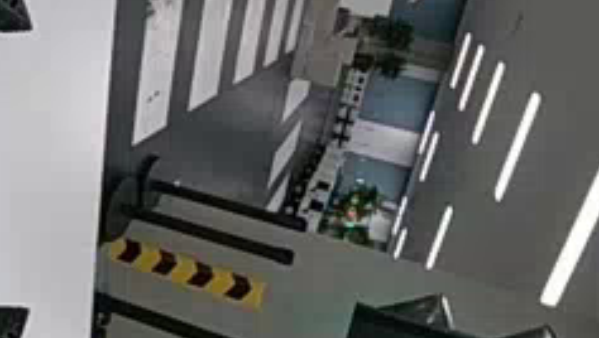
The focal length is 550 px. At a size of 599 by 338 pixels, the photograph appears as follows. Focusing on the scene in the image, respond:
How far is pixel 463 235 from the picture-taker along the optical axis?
768.6cm

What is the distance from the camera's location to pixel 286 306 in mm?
2565

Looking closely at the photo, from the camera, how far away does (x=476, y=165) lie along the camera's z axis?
814.6 centimetres

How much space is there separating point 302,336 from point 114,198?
42.84 inches

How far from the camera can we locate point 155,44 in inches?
100.15

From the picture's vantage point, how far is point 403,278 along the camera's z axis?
302.6cm

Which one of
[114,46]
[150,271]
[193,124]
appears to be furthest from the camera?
[193,124]

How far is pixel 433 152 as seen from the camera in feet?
41.307

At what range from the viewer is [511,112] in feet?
23.528

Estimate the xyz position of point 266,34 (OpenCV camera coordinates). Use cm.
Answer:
(-29.4, -116.4, 472.2)

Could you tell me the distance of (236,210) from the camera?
9.506ft

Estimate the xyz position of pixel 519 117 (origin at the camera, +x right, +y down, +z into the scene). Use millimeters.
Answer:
(2520, -604, 6778)

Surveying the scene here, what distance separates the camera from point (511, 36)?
327.05 inches

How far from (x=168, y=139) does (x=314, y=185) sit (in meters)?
7.586

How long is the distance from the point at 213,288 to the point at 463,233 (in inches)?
227.03

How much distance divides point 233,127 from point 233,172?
0.611 metres

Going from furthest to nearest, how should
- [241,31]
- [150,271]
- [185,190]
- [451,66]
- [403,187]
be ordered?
[403,187] > [451,66] > [241,31] > [185,190] > [150,271]

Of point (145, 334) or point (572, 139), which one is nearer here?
point (145, 334)

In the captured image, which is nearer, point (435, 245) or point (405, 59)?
point (435, 245)

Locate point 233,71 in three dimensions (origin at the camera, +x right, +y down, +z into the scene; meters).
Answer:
(-0.493, -0.719, 4.025)

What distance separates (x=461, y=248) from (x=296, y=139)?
3063 millimetres

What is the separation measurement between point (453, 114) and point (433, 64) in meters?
3.800

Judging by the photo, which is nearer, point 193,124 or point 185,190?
point 185,190
